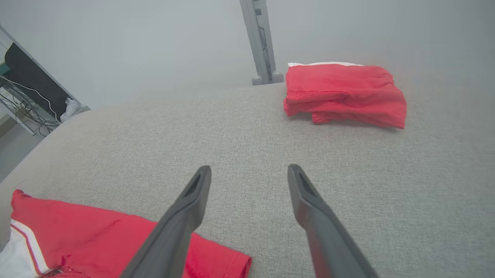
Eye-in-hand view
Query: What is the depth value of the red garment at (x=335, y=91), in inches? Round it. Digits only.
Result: 9
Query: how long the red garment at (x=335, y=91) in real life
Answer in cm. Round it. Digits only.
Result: 15
